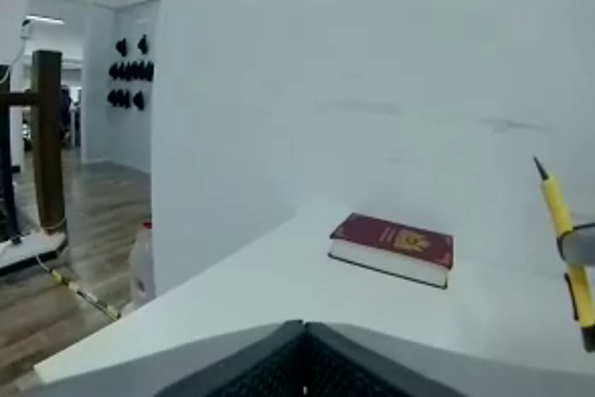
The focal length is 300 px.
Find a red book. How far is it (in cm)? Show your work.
Location: (369, 242)
Endpoints: (333, 233), (451, 262)
Size in pixels = √((451 − 333)² + (262 − 233)²) = 122 px
Real size ≈ 22.0 cm
Distance = focal length × real size ÷ size in pixels = 300 × 22.0 ÷ 122 = 54.1 cm
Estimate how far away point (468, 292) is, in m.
0.477
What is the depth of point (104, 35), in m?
4.021
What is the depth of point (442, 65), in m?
0.579
